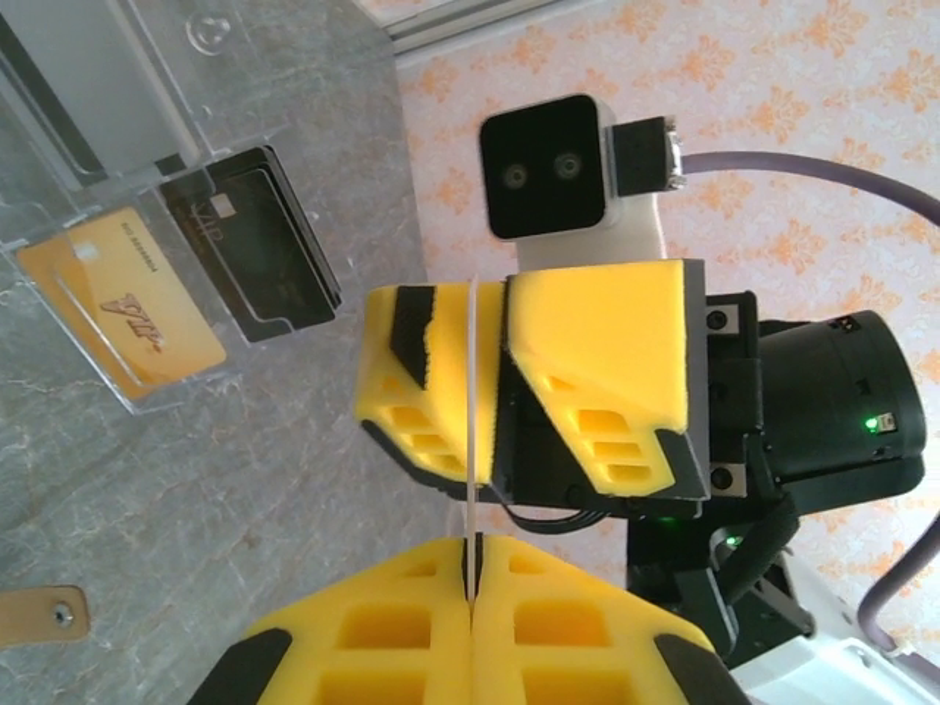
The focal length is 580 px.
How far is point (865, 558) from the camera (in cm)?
58.5
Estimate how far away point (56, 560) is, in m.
0.256
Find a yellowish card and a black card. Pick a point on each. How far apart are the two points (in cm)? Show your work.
Yellowish card: pixel (103, 272), depth ~ 26.3 cm
Black card: pixel (237, 209), depth ~ 28.1 cm
Gap in the image plane ~ 6.4 cm
Depth gap = 28.1 - 26.3 = 1.8 cm
Distance = sqrt(gap in the image plane**2 + depth gap**2) = sqrt(6.4**2 + 1.8**2) = 6.6 cm
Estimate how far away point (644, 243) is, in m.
0.184
